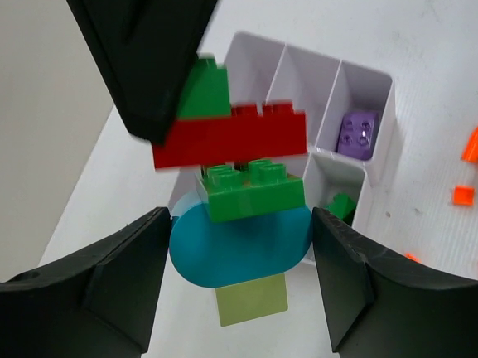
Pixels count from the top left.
Query: Would a camera move just long enough to touch the green lego at 205,98 be too short to touch the purple lego at 359,127?
Result: yes
Query: If the green lego at 205,98 and the purple lego at 359,127 were packed in a box in reverse order from how the photo shows them, which side would the purple lego at 359,127 be on, right or left?
Result: left
Query: If you scanned the image starting at its left edge, which would you reach last, the green brick at 253,299 or the purple lego at 359,127?
Result: the purple lego
Query: Were the photo printed and hung upside down on a wall, which of the green brick at 253,299 or the purple lego at 359,127 would be seen nearer the floor?
Result: the purple lego
Query: A helper must lay a rope straight from the camera to one object. Which requires the longest rope, the green lego at 205,98 or the purple lego at 359,127?
Result: the purple lego
